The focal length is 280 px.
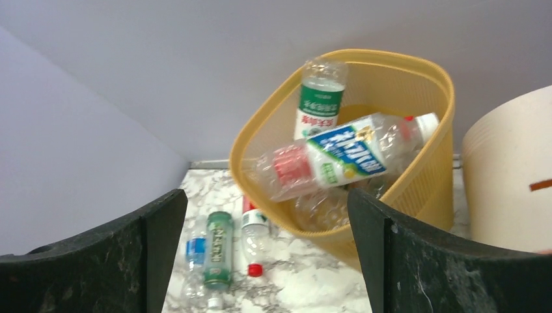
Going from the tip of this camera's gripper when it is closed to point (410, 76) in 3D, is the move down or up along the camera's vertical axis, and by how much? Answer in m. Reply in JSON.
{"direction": "up", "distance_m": 0.119}

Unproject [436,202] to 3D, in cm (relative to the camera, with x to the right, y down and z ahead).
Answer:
(19.4, 5.4, 34.3)

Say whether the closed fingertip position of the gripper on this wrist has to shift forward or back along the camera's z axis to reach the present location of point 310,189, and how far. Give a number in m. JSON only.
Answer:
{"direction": "forward", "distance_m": 0.161}

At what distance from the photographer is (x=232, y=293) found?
628 millimetres

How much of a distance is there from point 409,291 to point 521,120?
305mm

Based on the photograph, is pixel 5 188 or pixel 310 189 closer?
pixel 310 189

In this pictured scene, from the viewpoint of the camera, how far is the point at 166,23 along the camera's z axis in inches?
19.63

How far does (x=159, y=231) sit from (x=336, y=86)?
0.334 meters

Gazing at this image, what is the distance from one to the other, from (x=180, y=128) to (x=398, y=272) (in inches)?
32.70

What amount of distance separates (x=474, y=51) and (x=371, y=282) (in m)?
0.387

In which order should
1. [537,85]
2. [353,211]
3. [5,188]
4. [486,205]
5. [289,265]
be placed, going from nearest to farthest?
1. [353,211]
2. [486,205]
3. [537,85]
4. [289,265]
5. [5,188]

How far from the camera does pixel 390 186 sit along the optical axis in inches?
11.52

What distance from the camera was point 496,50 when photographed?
1.174ft

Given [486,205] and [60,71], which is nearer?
[486,205]

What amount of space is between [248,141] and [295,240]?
0.976ft

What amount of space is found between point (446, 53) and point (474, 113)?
12.9 cm

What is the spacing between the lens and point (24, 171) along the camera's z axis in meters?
0.680

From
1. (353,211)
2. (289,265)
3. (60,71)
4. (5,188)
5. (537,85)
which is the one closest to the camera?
(353,211)

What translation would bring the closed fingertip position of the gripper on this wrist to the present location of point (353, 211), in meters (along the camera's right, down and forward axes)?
(0.044, 0.008, -0.011)

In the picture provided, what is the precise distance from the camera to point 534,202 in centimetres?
24.4

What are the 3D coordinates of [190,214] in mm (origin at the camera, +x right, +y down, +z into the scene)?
(-267, 169, 858)

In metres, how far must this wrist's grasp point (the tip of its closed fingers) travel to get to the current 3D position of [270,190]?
0.184

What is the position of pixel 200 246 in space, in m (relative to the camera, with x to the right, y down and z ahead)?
(-0.188, 0.212, 0.678)

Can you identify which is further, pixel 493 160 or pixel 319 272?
pixel 319 272

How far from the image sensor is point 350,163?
0.289 m

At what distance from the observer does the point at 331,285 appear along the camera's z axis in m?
0.528

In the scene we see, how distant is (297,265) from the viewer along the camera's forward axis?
1.919ft
